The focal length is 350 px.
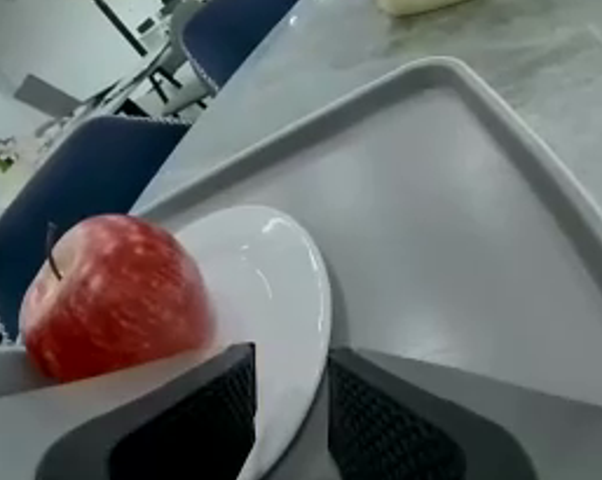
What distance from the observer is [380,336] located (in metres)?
0.13

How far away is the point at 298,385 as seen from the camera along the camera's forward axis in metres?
0.14

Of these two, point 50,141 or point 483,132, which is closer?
point 483,132

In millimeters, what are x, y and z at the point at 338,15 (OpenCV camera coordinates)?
(50, -282, 389)

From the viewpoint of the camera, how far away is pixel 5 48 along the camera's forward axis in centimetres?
301.4

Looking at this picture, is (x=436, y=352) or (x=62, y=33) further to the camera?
(x=62, y=33)

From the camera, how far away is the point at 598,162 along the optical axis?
5.06 inches

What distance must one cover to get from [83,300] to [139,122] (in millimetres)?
431

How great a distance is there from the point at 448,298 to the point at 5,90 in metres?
4.80

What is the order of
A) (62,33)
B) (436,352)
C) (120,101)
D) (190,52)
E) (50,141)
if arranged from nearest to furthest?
1. (436,352)
2. (190,52)
3. (120,101)
4. (50,141)
5. (62,33)

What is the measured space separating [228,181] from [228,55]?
415 mm

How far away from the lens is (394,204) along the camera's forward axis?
162mm

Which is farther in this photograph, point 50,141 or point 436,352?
point 50,141

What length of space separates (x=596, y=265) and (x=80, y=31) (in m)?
5.49

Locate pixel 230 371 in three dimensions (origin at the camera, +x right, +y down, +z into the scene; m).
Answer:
(-0.019, 0.036, 0.096)

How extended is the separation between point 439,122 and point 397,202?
0.171 feet

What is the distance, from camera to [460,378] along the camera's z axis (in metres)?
0.08

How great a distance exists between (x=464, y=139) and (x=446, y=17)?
0.588 ft

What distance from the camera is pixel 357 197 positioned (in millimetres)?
177

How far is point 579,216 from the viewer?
98 millimetres

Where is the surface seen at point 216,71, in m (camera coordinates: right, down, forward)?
(-0.140, -0.275, 0.528)

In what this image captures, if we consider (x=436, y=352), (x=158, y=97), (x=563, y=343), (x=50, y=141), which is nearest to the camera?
(x=563, y=343)

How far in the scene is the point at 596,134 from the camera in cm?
13.4
